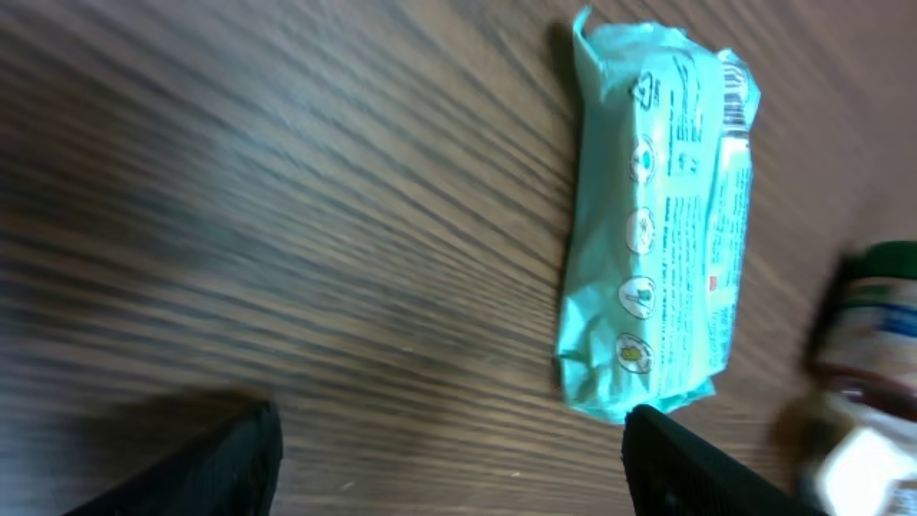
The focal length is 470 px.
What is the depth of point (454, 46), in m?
0.117
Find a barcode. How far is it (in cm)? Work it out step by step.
Position in the image: (734, 73)
Endpoints: (735, 65), (735, 136)
Span in pixels = 136 - 65 = 71 px
True span: about 2.2 cm
Distance = focal length * true span / span in pixels = 470 * 2.2 / 71 = 14.6 cm
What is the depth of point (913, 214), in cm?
35.9
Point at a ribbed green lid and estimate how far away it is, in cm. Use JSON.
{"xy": [890, 258], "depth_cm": 26.8}
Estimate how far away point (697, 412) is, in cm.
21.9
